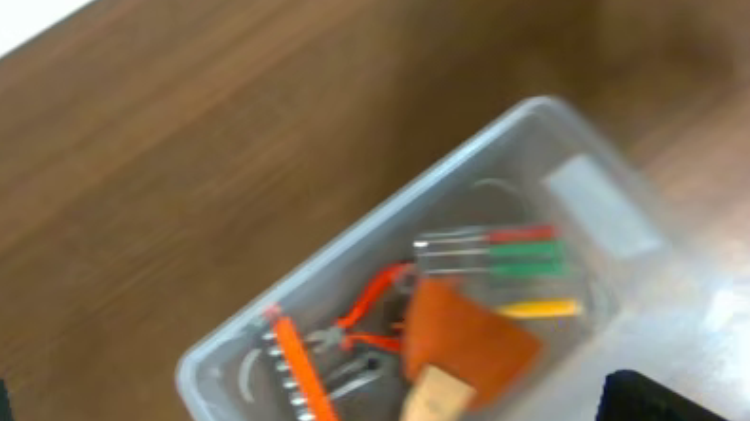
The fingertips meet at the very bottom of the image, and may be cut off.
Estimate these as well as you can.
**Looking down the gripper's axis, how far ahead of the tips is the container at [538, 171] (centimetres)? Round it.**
Looks like 36 centimetres.

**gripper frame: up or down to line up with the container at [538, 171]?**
It's down in the gripper's frame.

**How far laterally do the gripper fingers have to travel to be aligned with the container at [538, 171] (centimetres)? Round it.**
Close to 18 centimetres right.

